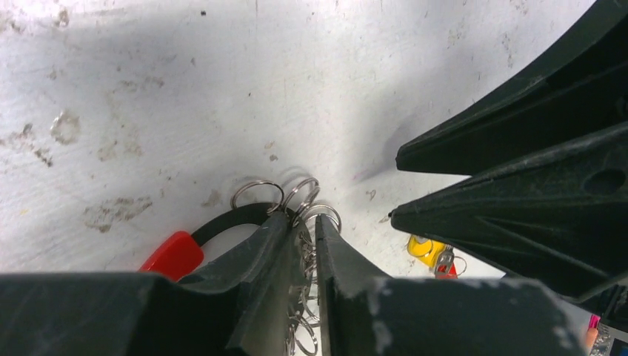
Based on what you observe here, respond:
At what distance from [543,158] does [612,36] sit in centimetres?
4.9

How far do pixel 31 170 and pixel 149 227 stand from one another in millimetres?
41

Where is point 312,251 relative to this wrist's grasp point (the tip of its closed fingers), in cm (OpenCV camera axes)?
(0.5, 2.0, 2.4)

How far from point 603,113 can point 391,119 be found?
0.301 feet

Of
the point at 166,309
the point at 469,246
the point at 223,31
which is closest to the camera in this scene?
the point at 166,309

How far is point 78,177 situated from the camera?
10.7 centimetres

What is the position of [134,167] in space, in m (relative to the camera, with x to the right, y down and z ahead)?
(-0.065, -0.005, 0.116)

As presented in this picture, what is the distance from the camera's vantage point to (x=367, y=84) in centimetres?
16.7

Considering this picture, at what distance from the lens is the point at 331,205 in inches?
6.88

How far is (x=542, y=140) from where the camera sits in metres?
0.143

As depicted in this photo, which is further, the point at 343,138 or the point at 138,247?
the point at 343,138

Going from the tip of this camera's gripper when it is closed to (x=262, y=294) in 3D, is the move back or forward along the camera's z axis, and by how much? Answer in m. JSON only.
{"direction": "back", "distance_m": 0.073}

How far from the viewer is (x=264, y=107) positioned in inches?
5.44

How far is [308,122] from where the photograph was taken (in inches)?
6.02

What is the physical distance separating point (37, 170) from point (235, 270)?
2.96 inches

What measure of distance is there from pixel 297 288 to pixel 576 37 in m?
0.166

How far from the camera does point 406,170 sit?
176mm

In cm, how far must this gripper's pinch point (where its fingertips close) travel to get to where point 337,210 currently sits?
3.4

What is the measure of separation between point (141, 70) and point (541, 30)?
0.296 m

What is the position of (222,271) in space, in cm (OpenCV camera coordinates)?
(-2.2, 2.2, 7.8)

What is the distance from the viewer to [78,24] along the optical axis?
0.097 m

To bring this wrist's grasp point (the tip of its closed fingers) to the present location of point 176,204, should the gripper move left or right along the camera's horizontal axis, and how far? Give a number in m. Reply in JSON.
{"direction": "left", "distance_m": 0.049}

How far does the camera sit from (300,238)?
0.166 m

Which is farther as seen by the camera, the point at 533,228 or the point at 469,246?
the point at 469,246

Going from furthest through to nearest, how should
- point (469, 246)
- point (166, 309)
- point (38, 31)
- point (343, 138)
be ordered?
point (343, 138) > point (469, 246) > point (38, 31) > point (166, 309)

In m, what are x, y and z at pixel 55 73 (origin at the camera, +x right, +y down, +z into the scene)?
(-0.078, -0.033, 0.097)
